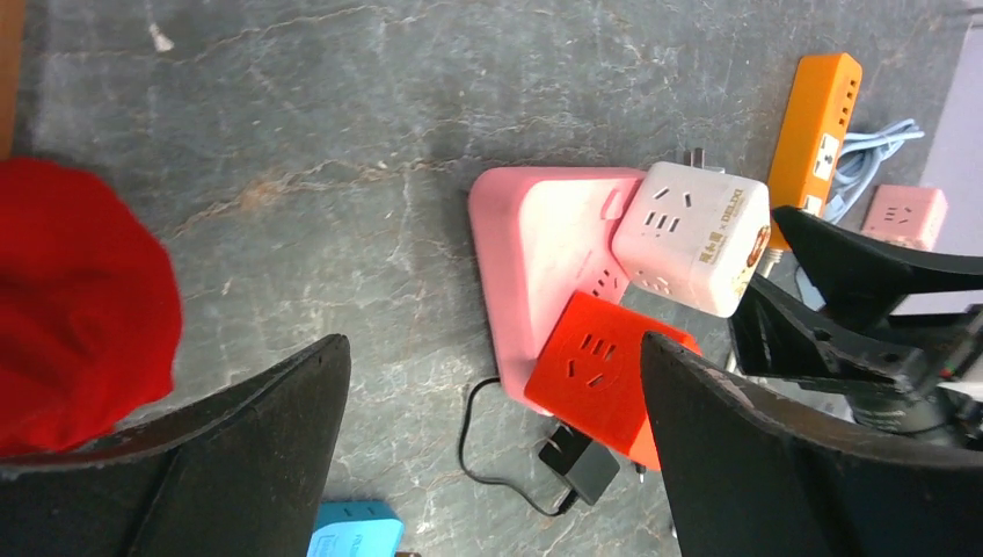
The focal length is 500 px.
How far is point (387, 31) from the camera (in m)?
0.203
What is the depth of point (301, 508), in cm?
11.1
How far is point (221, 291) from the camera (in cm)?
18.9
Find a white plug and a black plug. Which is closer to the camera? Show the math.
White plug: pixel (694, 229), depth: about 23.2 cm
Black plug: pixel (582, 461), depth: about 31.3 cm
Compare the depths: 23.2 < 31.3
Closer to the camera: white plug
